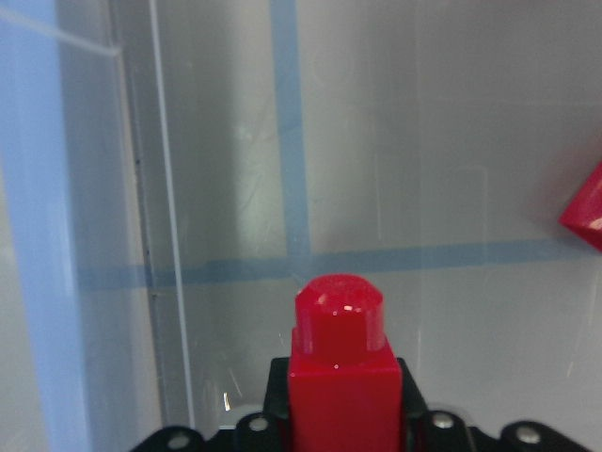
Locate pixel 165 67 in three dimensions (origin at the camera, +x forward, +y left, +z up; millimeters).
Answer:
(166, 53, 61)

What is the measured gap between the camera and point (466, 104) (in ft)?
0.568

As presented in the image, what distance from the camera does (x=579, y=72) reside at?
17.2cm

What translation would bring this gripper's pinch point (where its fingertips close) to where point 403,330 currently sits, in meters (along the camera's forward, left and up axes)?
(0.029, -0.031, 0.013)

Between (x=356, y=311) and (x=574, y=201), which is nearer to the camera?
(x=356, y=311)

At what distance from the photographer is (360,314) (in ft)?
0.378

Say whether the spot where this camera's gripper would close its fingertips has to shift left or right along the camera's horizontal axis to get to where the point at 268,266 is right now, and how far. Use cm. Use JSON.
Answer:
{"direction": "left", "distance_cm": 2.7}

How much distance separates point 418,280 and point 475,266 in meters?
0.025

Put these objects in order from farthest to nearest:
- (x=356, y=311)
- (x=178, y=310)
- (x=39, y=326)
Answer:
(x=178, y=310)
(x=39, y=326)
(x=356, y=311)

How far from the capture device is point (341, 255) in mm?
183

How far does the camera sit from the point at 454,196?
0.180 m

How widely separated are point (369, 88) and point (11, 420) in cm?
20.6

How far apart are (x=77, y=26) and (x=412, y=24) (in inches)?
4.71

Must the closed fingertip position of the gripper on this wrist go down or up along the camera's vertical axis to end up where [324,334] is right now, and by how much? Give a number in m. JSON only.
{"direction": "up", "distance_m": 0.029}

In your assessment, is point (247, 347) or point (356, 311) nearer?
point (356, 311)

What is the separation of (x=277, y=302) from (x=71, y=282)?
3.08 inches

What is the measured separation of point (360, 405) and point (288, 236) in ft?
0.266

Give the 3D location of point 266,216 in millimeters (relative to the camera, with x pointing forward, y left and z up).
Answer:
(178, 15, 5)

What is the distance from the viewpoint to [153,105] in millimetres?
168

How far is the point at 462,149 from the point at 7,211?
17.4 centimetres

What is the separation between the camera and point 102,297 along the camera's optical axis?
166 mm

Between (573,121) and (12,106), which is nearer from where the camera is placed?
(12,106)

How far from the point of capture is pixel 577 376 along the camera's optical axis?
19.7cm

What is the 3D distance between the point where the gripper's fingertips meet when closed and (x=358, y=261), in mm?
50

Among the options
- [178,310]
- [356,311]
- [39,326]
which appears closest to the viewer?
[356,311]

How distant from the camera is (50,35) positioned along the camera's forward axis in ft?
0.440

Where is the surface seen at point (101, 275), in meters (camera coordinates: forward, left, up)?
(0.164, 0.076, -0.018)
